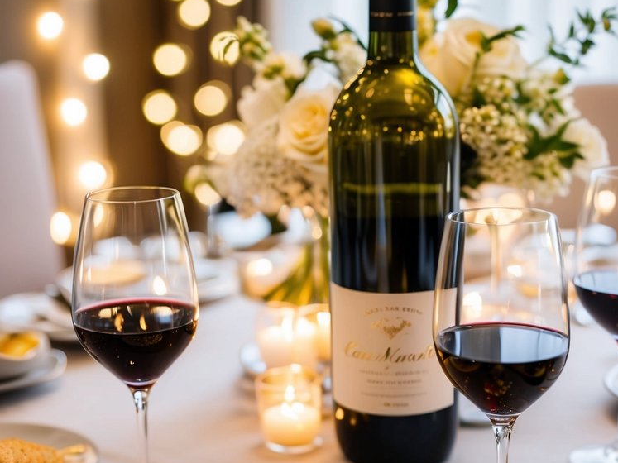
* **farther object (the glass votive holder at (x=289, y=408) | the wine glass at (x=503, y=348)):** glass votive holder
* **width of the glass votive holder at (x=289, y=408) in scene (centimetres):** 4.1
